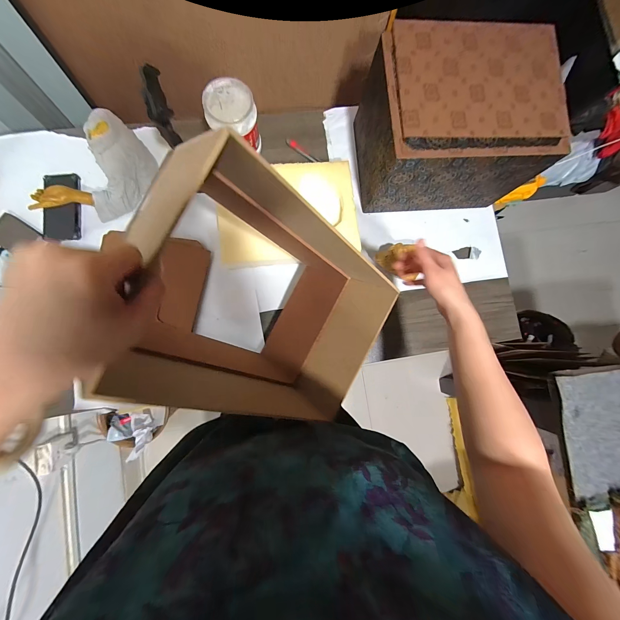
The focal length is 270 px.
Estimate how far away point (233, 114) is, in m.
0.578
